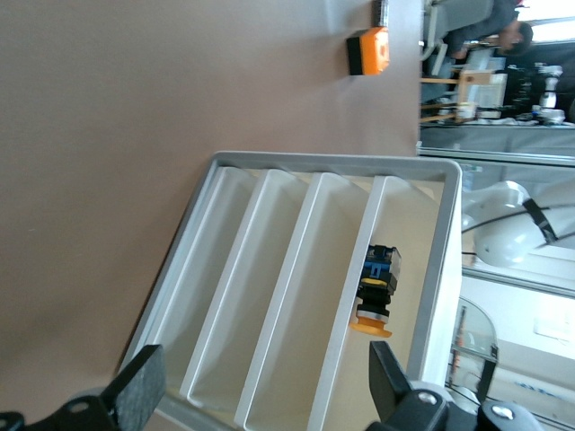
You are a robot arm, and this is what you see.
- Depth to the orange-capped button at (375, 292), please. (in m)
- 0.311 m.
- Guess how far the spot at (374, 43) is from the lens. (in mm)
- 696 mm from the camera.
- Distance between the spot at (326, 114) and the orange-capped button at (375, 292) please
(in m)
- ~0.486 m
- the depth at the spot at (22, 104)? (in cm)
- The spot at (22, 104) sits about 26.2 cm away.
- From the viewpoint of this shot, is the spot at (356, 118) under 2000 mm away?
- Yes.
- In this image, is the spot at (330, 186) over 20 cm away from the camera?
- Yes.
